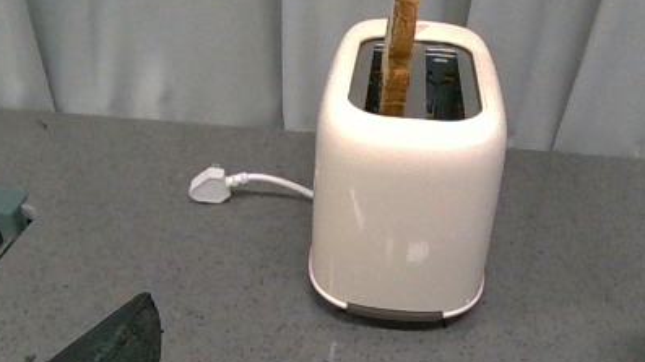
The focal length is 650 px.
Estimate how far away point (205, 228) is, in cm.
57.9
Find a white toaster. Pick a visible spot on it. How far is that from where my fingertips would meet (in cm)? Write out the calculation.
Where the fingertips would meet: at (432, 317), depth: about 10.2 cm
White toaster: at (405, 185), depth: about 41.4 cm
Ahead = object depth - fingertip depth = 41.4 - 10.2 = 31.2 cm
Right of the fingertips: about 1.4 cm
Down from the fingertips: about -2.7 cm
Straight-line distance = sqrt(ahead^2 + right^2 + down^2) = sqrt(31.2^2 + 1.4^2 + (-2.7)^2) = 31.3 cm
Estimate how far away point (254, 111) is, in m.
0.744
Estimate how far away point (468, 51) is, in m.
0.525
